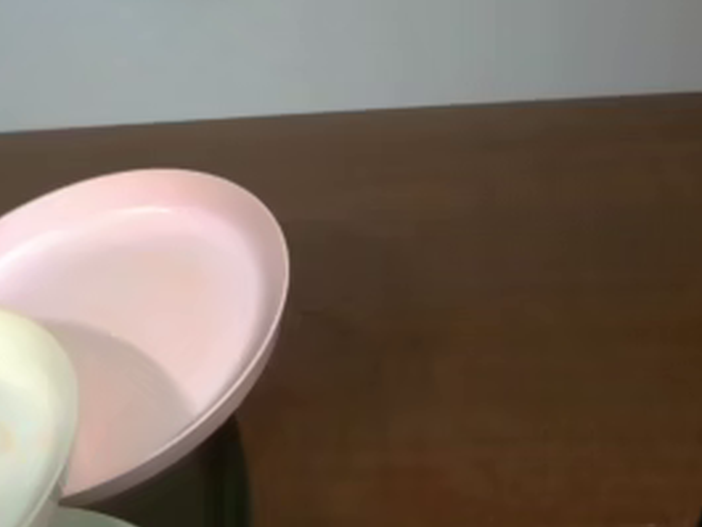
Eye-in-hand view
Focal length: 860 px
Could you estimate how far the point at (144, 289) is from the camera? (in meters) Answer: The point at (144, 289) sits about 0.379 meters away.
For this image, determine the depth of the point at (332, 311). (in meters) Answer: Approximately 0.412 meters.
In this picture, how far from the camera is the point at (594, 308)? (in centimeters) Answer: It's 40.8 centimeters away.
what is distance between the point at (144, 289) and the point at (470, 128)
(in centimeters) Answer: Just about 28.6 centimeters.
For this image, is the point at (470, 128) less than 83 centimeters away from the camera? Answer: yes
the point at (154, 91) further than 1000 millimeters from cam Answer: no
